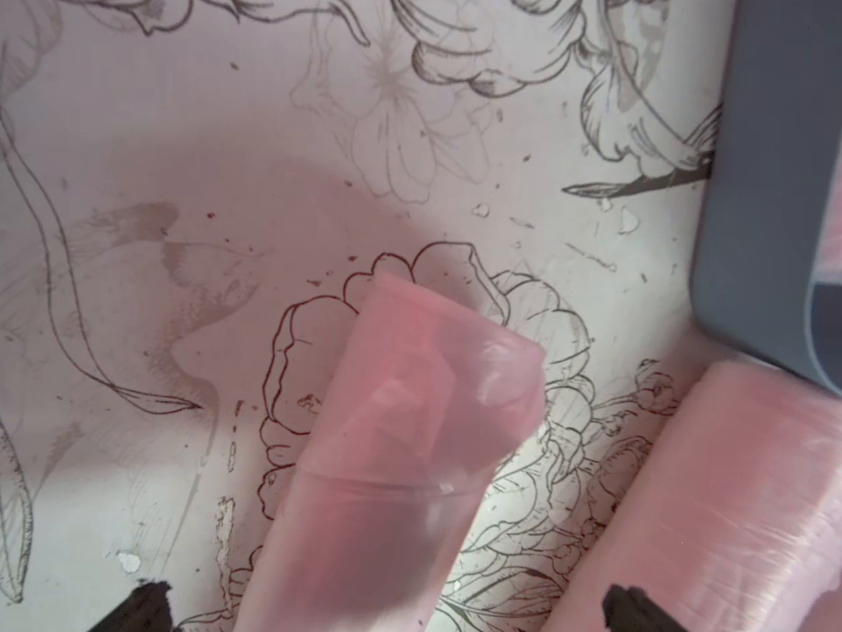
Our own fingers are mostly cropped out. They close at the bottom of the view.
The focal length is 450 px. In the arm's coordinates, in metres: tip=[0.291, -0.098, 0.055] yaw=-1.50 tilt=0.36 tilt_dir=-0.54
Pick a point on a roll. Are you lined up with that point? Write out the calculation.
Roll: at (762, 477)
Where the gripper would land: (392, 605)
Error right in the picture ≈ 0.099 m
Error up in the picture ≈ 0.016 m
Picture right, in the arm's axes = (cos(yaw), sin(yaw)) = (cos(-1.50), sin(-1.50)) = (0.071, -0.997)
Picture up, in the arm's axes = (-sin(yaw), cos(yaw)) = (0.997, 0.071)
Move = error right × picture right + error up × picture up = 0.099 × (0.071, -0.997) + 0.016 × (0.997, 0.071) = (0.023, -0.098) m
Goal = tip + move = (0.291, -0.098) + (0.023, -0.098) = (0.314, -0.196) m
Length of the move = √(0.023² + (-0.098)²) = 0.101 m
Lined up (within 0.02 m)? 0.101 ≥ 0.02, so no
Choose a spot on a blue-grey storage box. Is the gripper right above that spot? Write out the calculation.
Blue-grey storage box: at (807, 331)
Where the gripper would land: (392, 605)
Error right in the picture ≈ 0.103 m
Error up in the picture ≈ 0.052 m
Picture right, in the arm's axes = (cos(yaw), sin(yaw)) = (cos(-1.50), sin(-1.50)) = (0.071, -0.997)
Picture up, in the arm's axes = (-sin(yaw), cos(yaw)) = (0.997, 0.071)
Move = error right × picture right + error up × picture up = 0.103 × (0.071, -0.997) + 0.052 × (0.997, 0.071) = (0.059, -0.099) m
Goal = tip + move = (0.291, -0.098) + (0.059, -0.099) = (0.350, -0.197) m
Length of the move = √(0.059² + (-0.099)²) = 0.115 m
Lined up (within 0.02 m)? 0.115 ≥ 0.02, so no
